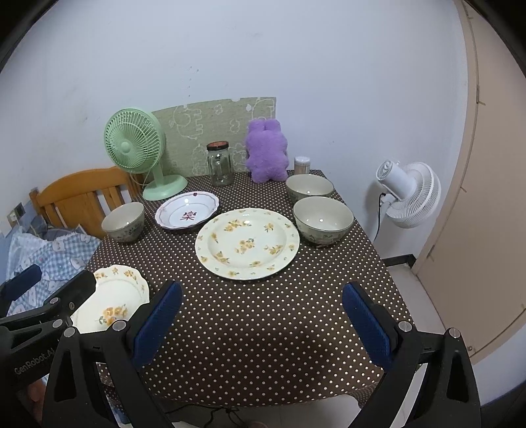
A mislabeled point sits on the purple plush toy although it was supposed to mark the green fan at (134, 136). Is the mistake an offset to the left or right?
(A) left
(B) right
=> (B) right
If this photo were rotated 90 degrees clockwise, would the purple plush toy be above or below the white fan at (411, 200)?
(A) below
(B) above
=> (B) above
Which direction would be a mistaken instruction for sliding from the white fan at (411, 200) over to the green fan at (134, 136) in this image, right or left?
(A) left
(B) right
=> (B) right
